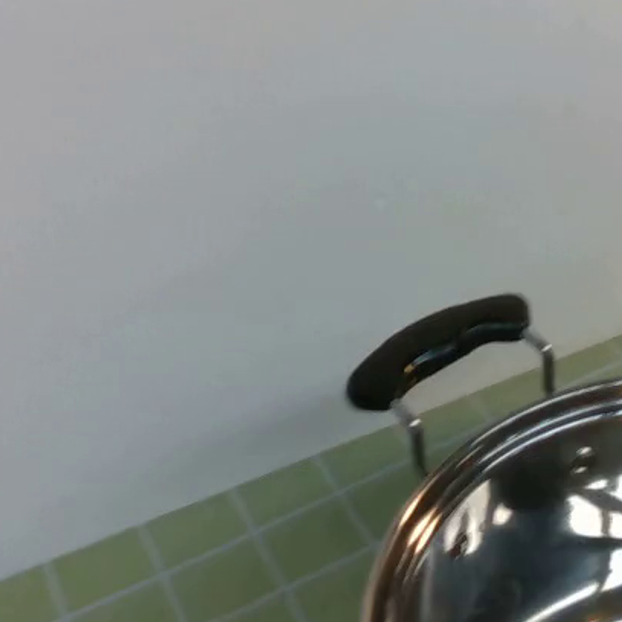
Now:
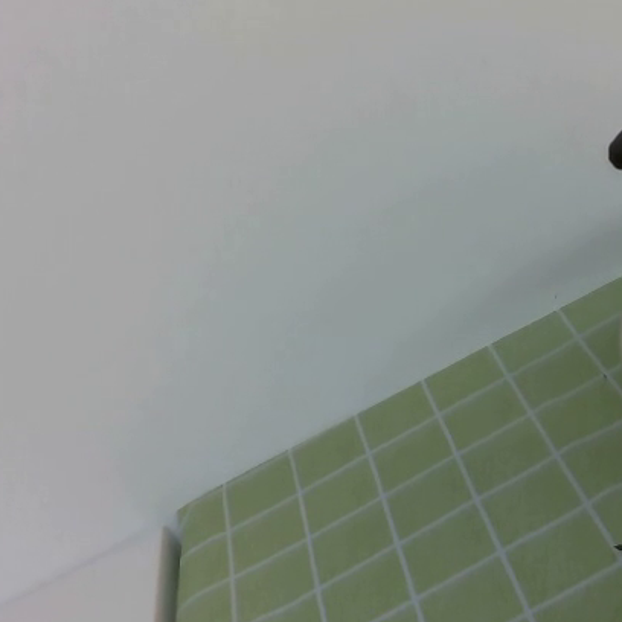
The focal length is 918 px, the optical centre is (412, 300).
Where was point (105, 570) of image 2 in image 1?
out of view
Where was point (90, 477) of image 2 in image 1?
out of view
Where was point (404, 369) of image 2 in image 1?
[28, 554]
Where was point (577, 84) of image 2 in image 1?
[300, 253]
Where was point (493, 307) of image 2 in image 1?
[157, 484]
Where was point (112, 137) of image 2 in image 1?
out of view
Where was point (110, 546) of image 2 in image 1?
out of view
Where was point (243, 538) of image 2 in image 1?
out of view
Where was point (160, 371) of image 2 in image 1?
out of view
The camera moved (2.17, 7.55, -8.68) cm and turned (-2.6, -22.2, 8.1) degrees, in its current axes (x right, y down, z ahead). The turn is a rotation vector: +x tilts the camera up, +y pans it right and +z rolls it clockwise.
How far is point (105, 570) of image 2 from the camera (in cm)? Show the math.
Match in image 1: out of view, so can't triangulate
Depth by eye ≈ 60.7 cm
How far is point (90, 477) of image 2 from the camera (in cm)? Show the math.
Match in image 1: out of view, so can't triangulate
Depth by eye ≈ 59.1 cm
